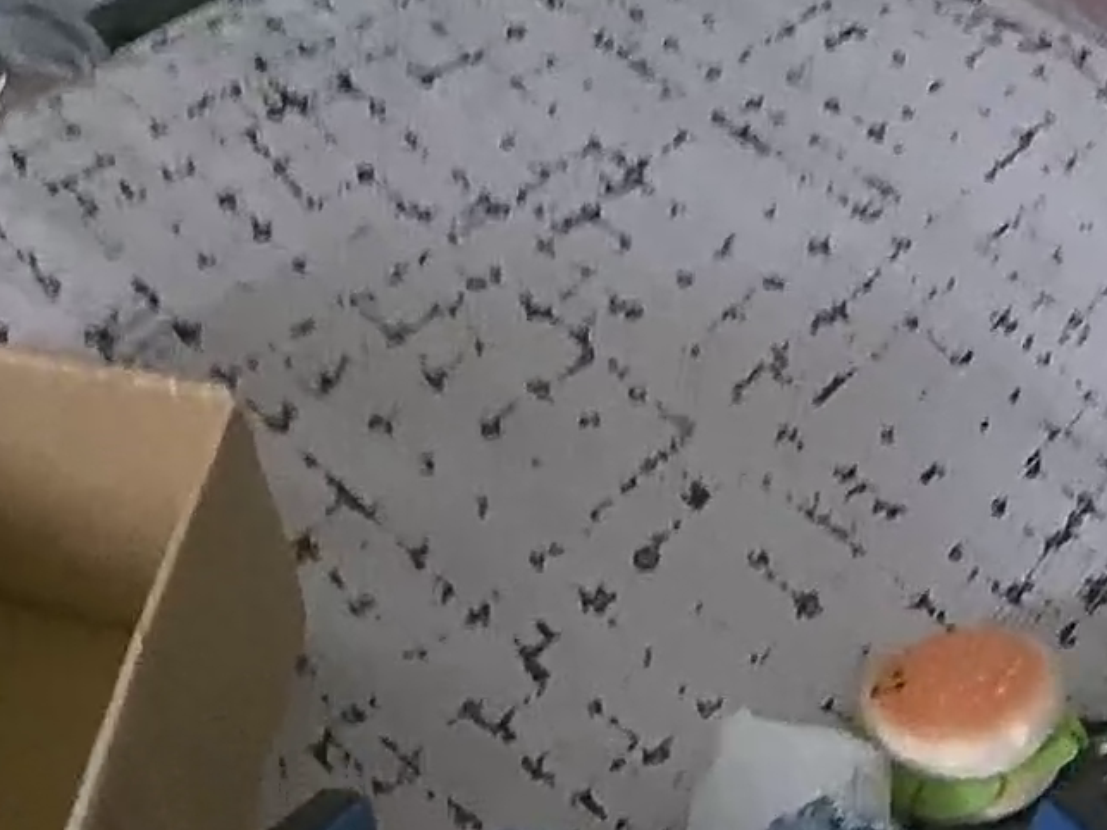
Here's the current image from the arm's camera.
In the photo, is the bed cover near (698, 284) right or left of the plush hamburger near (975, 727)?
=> Left
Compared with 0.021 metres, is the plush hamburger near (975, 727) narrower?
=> Nope
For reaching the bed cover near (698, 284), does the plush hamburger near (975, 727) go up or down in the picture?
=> Up
